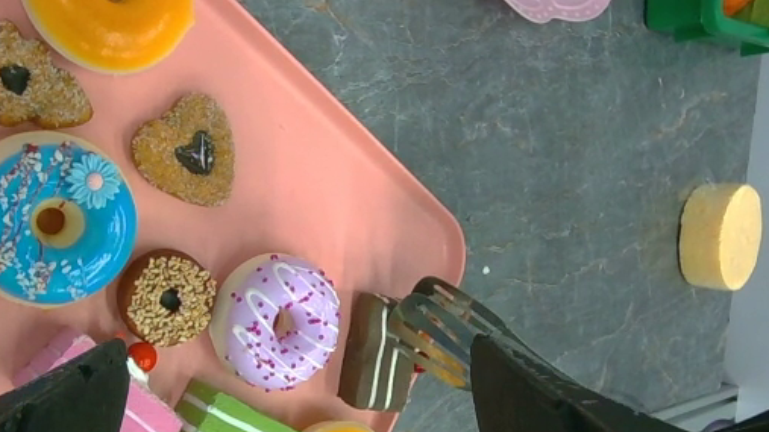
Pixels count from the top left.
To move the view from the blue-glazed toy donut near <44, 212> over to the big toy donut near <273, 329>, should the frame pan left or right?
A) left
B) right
B
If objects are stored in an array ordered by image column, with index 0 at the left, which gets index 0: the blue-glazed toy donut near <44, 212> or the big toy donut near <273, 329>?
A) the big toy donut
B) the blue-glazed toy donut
B
